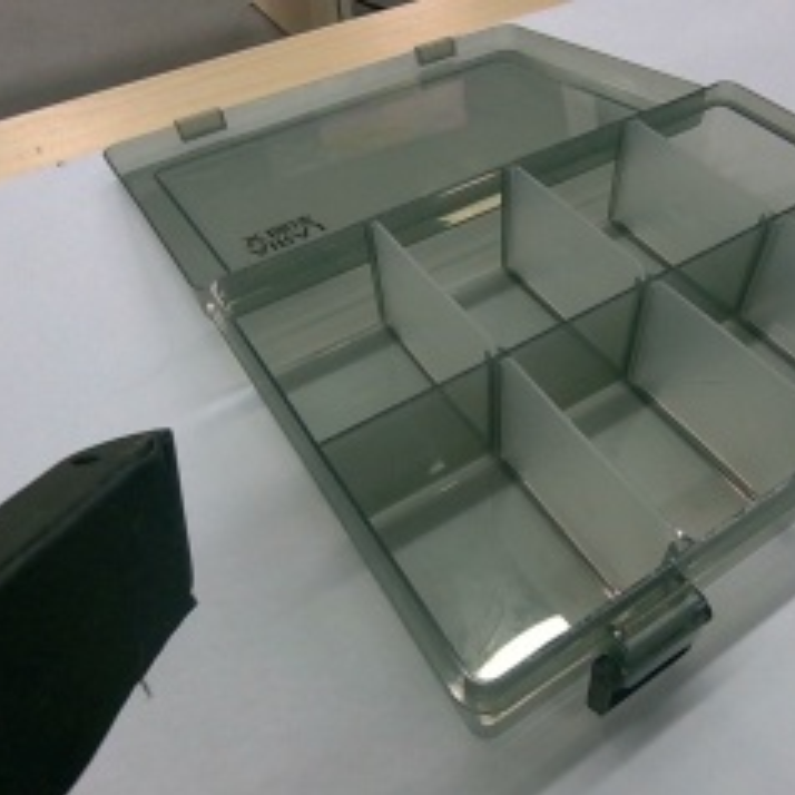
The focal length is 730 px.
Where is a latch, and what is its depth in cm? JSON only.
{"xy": [649, 643], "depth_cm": 13.9}
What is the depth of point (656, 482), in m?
0.198
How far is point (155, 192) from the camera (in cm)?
28.2
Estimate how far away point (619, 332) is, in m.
0.198
